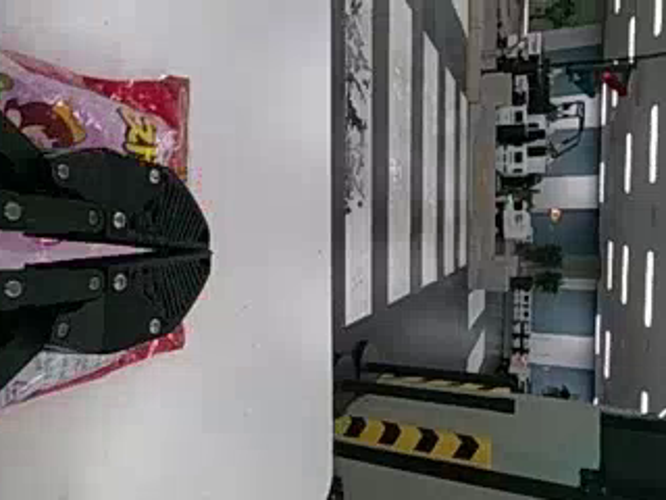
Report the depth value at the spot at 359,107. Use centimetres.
It's roughly 262.0 centimetres from the lens.

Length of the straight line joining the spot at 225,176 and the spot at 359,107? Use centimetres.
approx 236.5 centimetres

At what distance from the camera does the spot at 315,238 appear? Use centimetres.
It's about 53.8 centimetres away.

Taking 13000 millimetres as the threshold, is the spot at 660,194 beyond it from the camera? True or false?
False

